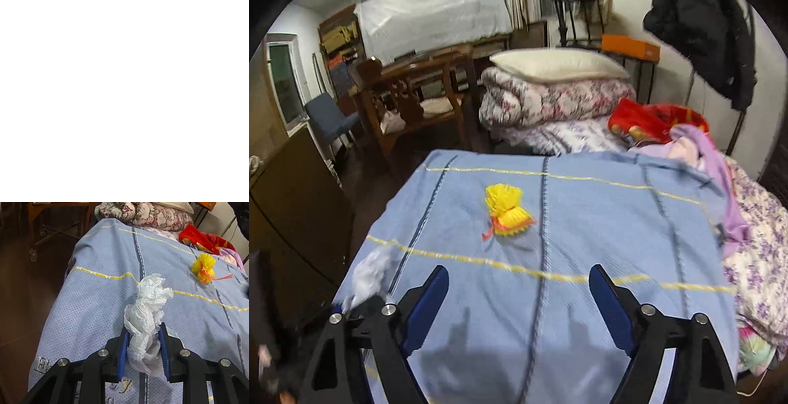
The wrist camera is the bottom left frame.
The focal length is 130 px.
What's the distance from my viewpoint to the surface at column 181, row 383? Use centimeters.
11.2 centimeters.

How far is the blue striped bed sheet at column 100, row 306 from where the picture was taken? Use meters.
0.146 meters.

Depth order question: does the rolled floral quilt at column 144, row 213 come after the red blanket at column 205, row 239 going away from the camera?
No.

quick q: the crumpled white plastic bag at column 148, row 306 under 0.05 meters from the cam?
No.

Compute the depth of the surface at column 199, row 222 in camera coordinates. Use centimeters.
121.8 centimeters.

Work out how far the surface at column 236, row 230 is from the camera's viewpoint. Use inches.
33.9 inches.

